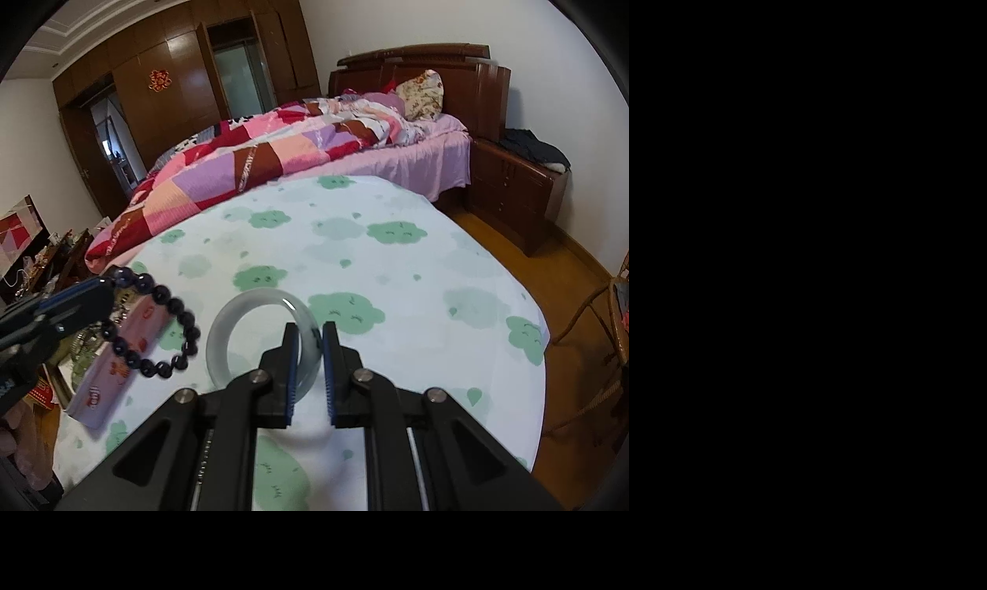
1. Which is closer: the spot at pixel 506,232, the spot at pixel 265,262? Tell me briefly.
The spot at pixel 265,262.
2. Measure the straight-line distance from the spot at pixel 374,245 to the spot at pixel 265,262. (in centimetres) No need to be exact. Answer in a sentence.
They're about 13 cm apart.
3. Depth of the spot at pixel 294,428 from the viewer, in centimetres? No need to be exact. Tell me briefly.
Around 14 cm.
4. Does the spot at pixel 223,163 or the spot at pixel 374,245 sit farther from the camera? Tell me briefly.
The spot at pixel 223,163, by depth.
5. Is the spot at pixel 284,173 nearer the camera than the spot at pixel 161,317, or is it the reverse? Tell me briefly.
Going with the spot at pixel 161,317.
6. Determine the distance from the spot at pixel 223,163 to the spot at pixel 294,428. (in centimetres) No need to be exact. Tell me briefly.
Straight line: 89 cm.
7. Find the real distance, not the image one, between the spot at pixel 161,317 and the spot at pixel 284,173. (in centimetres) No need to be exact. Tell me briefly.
~75 cm
